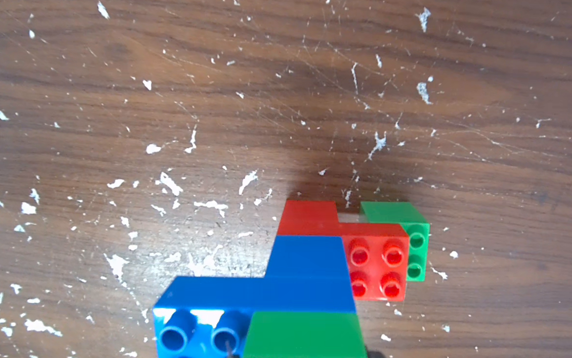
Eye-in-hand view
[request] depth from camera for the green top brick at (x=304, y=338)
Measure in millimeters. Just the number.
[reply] 87
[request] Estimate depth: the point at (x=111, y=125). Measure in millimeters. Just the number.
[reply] 212
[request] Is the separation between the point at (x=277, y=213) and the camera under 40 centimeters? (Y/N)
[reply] Y.
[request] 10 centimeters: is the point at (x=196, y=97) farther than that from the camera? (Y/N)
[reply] Y.
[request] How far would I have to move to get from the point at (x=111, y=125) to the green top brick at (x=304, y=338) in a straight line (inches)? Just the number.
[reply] 7
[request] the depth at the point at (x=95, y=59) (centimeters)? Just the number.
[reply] 20
